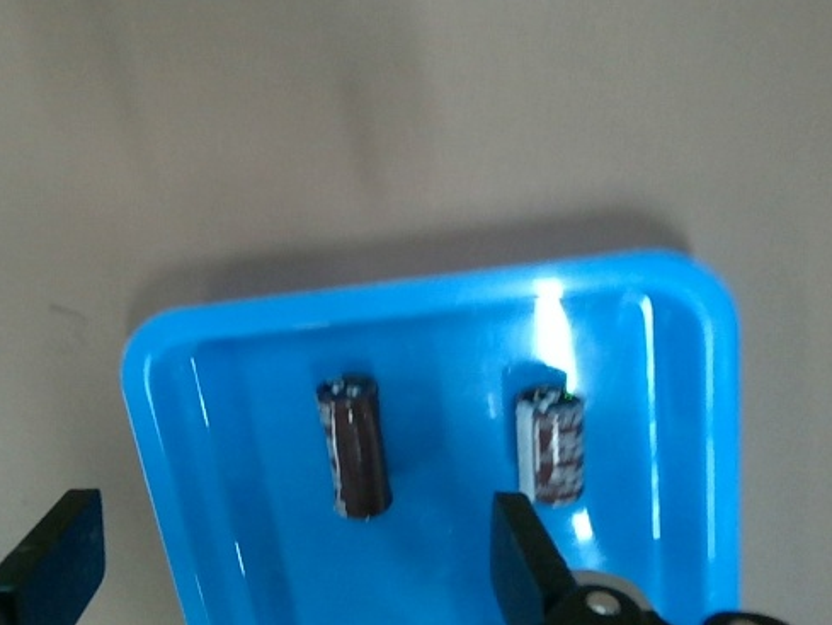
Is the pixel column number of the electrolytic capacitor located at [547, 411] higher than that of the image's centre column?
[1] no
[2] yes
2
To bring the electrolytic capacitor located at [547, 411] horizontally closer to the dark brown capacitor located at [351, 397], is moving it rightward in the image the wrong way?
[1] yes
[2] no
1
